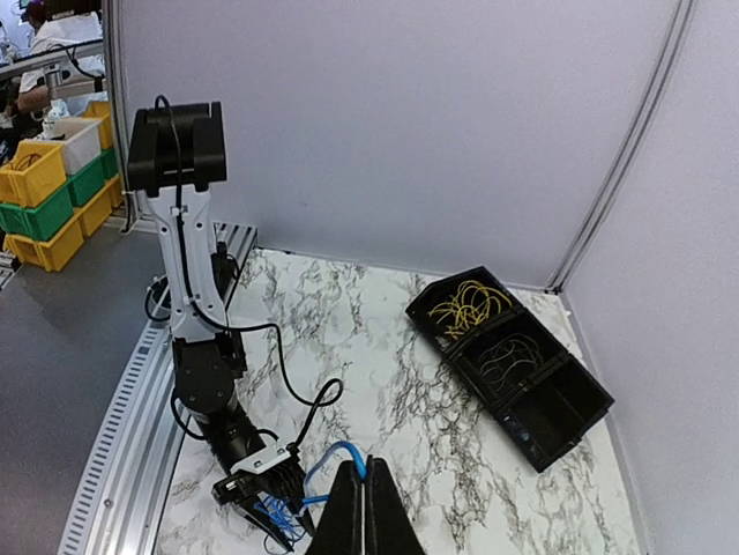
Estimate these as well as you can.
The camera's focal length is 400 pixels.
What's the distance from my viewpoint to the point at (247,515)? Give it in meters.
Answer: about 0.349 m
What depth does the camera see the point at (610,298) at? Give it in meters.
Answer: about 0.709 m
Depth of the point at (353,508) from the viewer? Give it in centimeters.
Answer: about 7.1 cm
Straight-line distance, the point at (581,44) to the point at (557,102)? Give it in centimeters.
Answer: about 12.5 cm
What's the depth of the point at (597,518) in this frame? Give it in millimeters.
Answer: about 463 mm
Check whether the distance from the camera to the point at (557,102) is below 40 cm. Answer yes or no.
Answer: no
